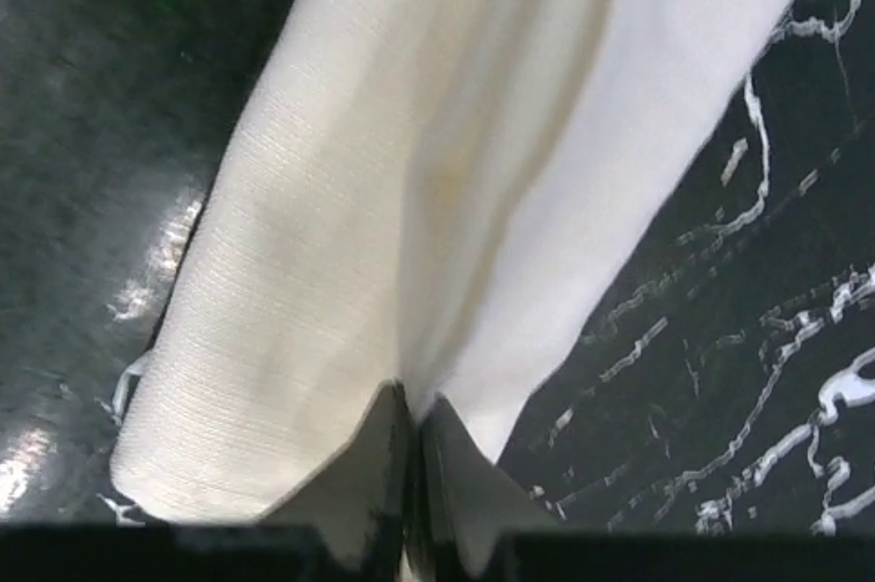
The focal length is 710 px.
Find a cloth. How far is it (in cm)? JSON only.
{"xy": [512, 51], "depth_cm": 14.2}
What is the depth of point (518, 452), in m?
0.21
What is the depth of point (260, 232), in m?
0.16
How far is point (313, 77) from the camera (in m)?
0.14
